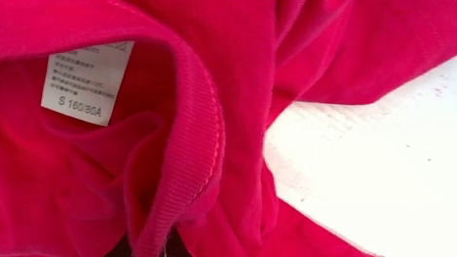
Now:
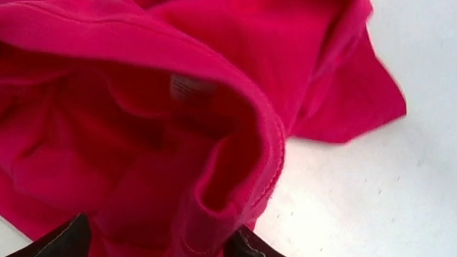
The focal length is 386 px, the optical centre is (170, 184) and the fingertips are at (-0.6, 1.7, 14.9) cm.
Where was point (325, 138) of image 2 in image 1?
[344, 98]
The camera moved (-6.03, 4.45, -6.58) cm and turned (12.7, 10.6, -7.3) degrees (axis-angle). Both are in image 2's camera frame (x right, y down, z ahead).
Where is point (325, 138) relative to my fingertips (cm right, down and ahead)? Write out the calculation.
In image 1: (344, 98)
Lens distortion: small
With the camera's turn undone = (344, 98) rotated by (-12.7, -10.6, 7.3) degrees = (265, 204)
Shift in y = 204 - 138 = 66 px
Pixels from centre = 204 - 184 = 20 px
Depth = (focal length * move down - pixels from centre * move ahead) / shift = (386 * 4.45 - 20 * (-6.58)) / 66 = (1717.7 - (-131.6)) / 66 = 1849.3 / 66 = 28.0 cm
Right of the camera = (x - centre x) * depth / focal length = (325 - 170) * 28.0 / 386 = 11.2 cm
Down from the camera = (y - centre y) * depth / focal length = (138 - 184) * 28.0 / 386 = -3.3 cm
Offset = (right, down, depth) - fingertips = (11.2, -3.3, 28.0) - (-0.6, 1.7, 14.9) = (11.8, -5.0, 13.1) cm
Is that point where the fingertips would close? no
